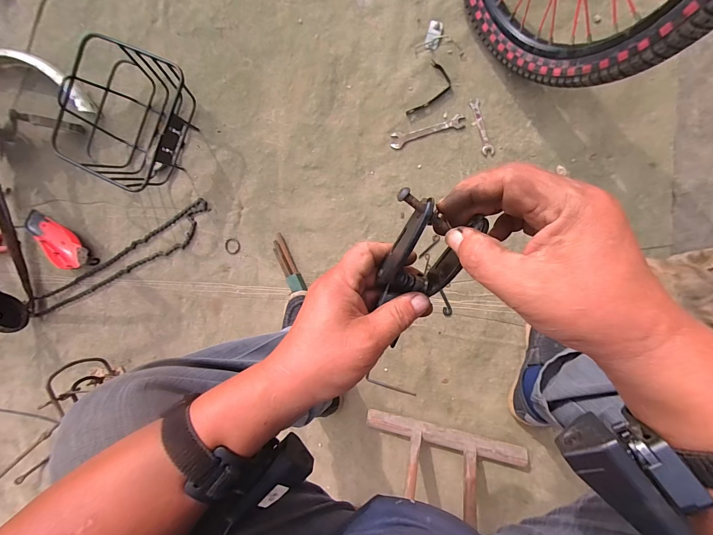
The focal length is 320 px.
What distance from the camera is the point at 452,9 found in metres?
0.640

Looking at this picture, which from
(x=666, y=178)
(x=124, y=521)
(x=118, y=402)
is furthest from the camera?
(x=666, y=178)

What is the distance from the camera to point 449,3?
0.639 metres

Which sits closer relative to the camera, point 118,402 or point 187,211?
point 118,402

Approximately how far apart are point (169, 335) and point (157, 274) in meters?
0.147

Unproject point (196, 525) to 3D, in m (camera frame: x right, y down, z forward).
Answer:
(-0.123, 0.197, 0.240)

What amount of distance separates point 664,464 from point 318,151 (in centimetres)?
67.7

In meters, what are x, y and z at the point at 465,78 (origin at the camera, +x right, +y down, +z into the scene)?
(0.215, -0.374, 0.642)

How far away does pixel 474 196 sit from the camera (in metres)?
0.192

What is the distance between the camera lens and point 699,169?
0.588m

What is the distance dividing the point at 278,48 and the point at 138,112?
0.344 meters

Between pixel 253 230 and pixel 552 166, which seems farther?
pixel 253 230

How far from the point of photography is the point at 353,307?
0.232 metres

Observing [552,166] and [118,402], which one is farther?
[552,166]

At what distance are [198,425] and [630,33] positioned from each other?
66.1 cm

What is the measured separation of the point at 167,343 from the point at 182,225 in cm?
28.7

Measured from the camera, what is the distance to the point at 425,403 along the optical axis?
0.682 metres

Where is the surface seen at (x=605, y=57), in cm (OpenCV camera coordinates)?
(35.1, -29.7, 46.0)

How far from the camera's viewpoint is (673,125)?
23.36 inches

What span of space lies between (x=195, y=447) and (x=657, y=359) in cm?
26.8

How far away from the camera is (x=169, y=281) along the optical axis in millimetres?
756

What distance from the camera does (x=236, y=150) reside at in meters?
0.710

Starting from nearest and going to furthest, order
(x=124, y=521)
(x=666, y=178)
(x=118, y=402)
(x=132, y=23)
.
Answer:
(x=124, y=521) → (x=118, y=402) → (x=666, y=178) → (x=132, y=23)
